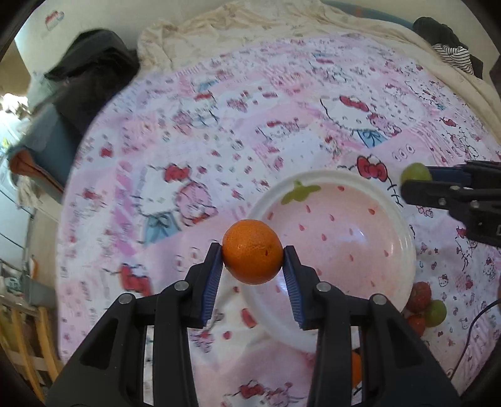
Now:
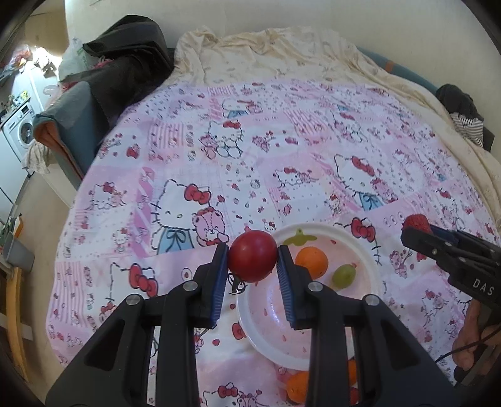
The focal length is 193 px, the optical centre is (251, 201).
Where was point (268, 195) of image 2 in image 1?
[254, 153]
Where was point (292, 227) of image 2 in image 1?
[288, 180]
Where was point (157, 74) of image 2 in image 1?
[125, 77]
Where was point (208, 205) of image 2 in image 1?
[190, 180]
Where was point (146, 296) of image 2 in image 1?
[138, 296]
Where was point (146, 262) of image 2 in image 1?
[134, 259]
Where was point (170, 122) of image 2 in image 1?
[140, 113]
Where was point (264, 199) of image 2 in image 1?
[250, 158]
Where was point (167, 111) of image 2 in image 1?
[136, 104]
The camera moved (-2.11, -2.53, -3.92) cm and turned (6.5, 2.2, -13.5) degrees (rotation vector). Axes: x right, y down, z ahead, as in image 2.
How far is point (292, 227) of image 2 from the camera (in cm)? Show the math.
In image 1: (288, 180)
Lens distortion: small
Corrected for the turn = (288, 180) rotated by (-6.5, -2.2, 13.5) degrees = (282, 210)
Shift in y = 210 - 227 = -17 px
Pixels from centre = 210 - 201 = 9 px
Depth = (focal length * move down - pixels from centre * move ahead) / shift = (193 * (-2.53) - 9 * (-3.92)) / (-17) = (-488.29 - (-35.28)) / (-17) = -453.01 / (-17) = 26.6 cm
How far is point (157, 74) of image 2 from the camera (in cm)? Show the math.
In image 1: (125, 77)
Lens distortion: too large to triangulate
Estimated depth ~ 75.7 cm
